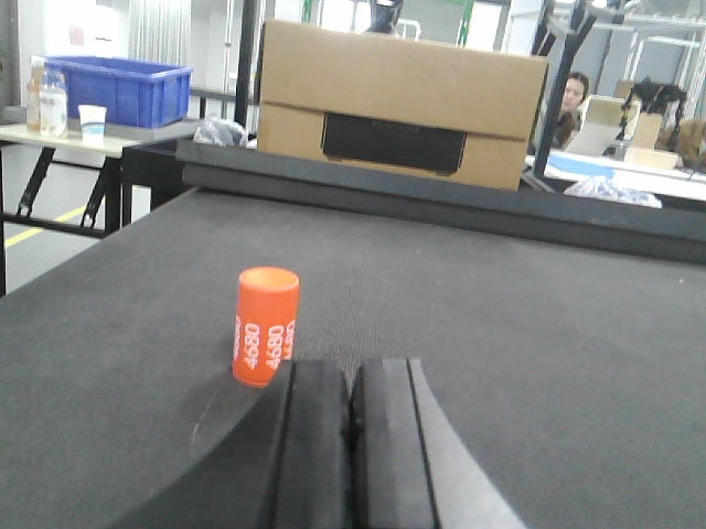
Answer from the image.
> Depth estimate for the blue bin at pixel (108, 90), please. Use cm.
The blue bin at pixel (108, 90) sits about 147.6cm away.
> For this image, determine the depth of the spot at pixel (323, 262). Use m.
Close to 0.679m.
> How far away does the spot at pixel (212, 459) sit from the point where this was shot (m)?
Approximately 0.080m.
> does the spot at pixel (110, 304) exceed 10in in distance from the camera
yep
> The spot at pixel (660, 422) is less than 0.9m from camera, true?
yep
